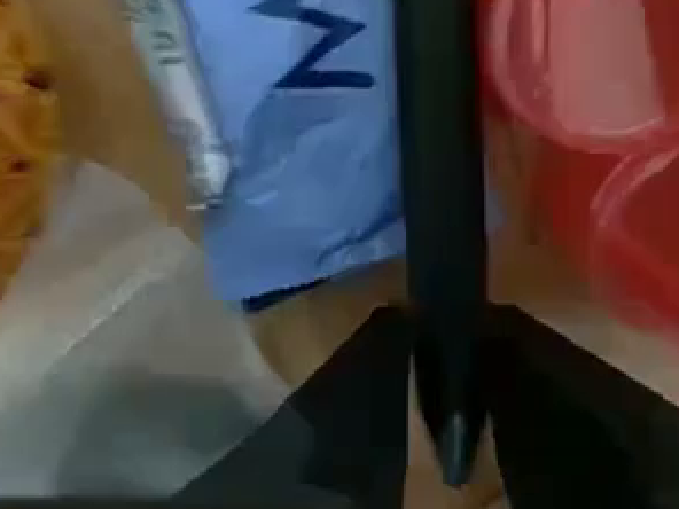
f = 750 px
Operator: Tell me the distance from the viewpoint to the point at column 141, row 102. Answer in mm.
Robot: 101 mm
Operator: What's the distance from my viewpoint to the point at column 115, row 223? Answer in mm.
Robot: 107 mm
Operator: If I'm looking through this camera, how far away is the point at column 81, row 432? Answer in mm.
Robot: 118 mm
Operator: Please determine how far apart the point at column 115, row 223 and the point at column 141, row 102 are. Answer in mm.
Robot: 18 mm
Operator: Tell me whether the point at column 565, row 315 is closer to the camera than the point at column 542, row 60.
Robot: nope
Operator: Camera distance of the point at column 588, row 69? Answer in mm.
Robot: 76 mm
